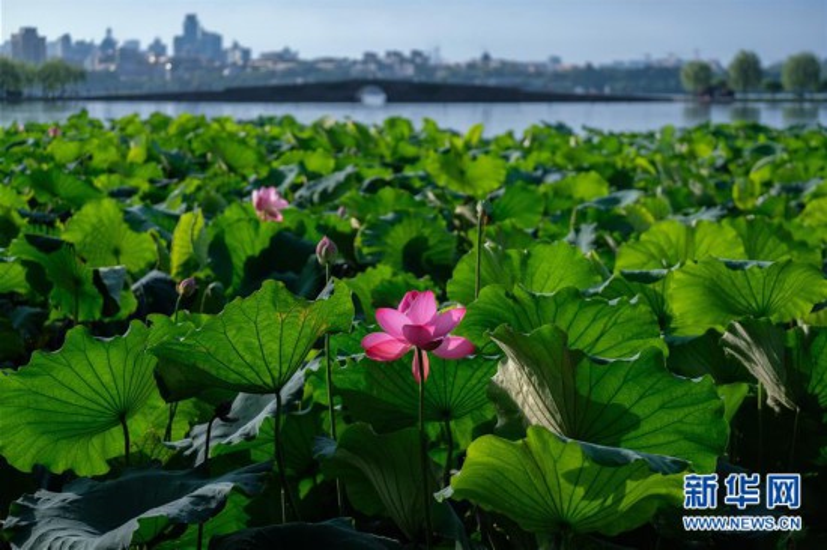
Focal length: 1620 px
* **the large round lotus leaf near x=609, y=397 depth (from camera):** 3.03 metres
* **the pink lotus flower near x=417, y=332 depth (from camera):** 3.01 metres
* **the lotus stem near x=331, y=395 depth (from camera):** 3.35 metres
* **object width the pink lotus flower near x=417, y=332:** 0.21 metres
